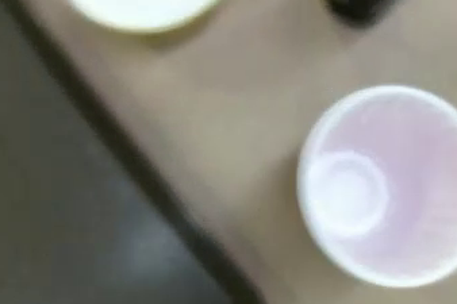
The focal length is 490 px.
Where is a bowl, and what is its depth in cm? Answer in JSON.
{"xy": [395, 173], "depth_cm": 30.6}
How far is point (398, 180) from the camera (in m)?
0.305
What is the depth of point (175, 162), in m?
0.316
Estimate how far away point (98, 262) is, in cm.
30.5
